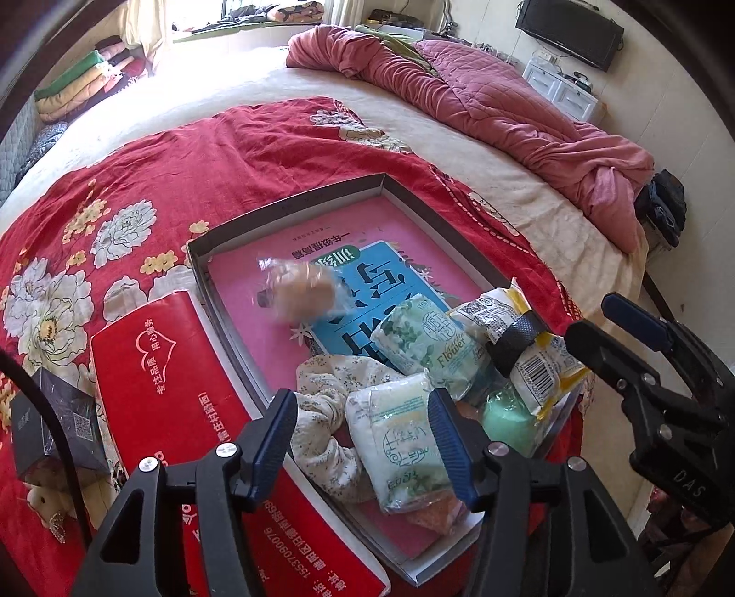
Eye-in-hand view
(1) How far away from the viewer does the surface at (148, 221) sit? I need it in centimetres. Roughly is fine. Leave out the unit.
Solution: 25
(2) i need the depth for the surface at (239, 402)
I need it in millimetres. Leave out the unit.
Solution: 110
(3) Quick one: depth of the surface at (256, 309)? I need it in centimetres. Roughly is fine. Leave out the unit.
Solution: 21
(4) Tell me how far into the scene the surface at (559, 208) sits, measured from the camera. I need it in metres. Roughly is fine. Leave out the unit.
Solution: 0.42
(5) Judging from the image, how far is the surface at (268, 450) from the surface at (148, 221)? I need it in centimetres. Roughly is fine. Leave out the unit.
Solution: 33
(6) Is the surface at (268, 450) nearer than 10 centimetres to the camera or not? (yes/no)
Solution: yes
